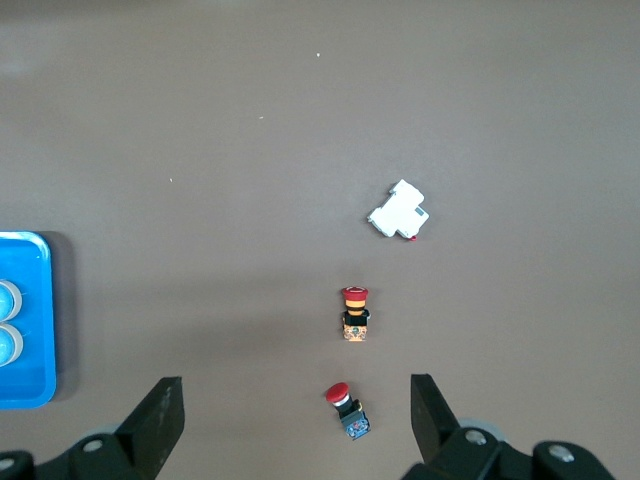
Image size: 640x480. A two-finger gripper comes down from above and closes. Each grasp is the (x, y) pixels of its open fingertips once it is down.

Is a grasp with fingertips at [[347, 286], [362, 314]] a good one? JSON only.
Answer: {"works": false, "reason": "finger_hits_object"}

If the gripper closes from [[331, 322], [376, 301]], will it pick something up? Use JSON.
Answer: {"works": true}

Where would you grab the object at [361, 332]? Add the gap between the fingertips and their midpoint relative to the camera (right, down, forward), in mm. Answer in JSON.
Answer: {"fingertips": [[337, 313], [374, 311]], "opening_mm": 57, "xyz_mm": [52, 108, 590]}

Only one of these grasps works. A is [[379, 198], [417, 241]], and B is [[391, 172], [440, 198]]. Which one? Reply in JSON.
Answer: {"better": "A", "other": "slips"}

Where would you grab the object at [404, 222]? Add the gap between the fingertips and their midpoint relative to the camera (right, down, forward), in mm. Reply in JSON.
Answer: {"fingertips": [[381, 197], [420, 237]], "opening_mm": 84, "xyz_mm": [118, -36, 584]}

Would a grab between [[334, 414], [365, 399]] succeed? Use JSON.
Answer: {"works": true}

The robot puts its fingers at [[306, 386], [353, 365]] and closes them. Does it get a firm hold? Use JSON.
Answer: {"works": false, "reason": "misses"}

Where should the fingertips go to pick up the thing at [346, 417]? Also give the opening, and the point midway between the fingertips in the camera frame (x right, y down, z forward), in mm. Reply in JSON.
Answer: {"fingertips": [[333, 416], [365, 397]], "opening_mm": 58, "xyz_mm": [42, 257, 598]}

